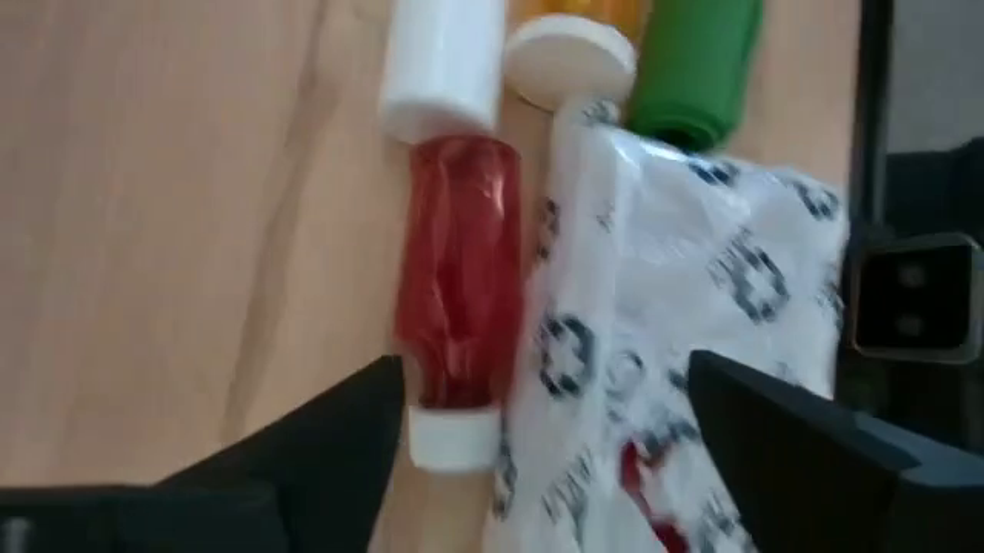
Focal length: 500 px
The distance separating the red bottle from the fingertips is 5.4 cm.
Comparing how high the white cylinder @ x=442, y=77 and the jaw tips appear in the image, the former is higher.
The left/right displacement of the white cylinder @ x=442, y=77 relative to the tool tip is 2.7 cm to the left.
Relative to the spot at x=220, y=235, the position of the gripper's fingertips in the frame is lower.
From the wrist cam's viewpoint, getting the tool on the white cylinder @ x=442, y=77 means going up.
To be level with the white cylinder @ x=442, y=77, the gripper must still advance 6.9 cm.
